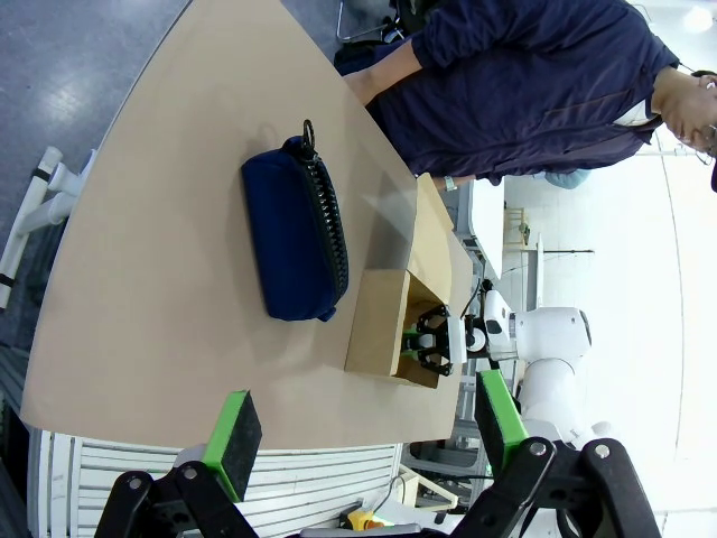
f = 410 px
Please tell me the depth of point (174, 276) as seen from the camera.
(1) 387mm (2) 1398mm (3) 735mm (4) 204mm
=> (1)
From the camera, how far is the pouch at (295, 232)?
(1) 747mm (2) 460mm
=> (2)
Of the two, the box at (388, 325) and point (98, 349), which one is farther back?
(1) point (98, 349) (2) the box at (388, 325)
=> (2)
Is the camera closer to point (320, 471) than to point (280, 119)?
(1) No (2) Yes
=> (1)
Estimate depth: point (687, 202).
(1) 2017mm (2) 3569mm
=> (2)
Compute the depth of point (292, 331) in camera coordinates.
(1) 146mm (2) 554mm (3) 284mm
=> (2)
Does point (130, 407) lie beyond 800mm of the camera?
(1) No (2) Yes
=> (1)
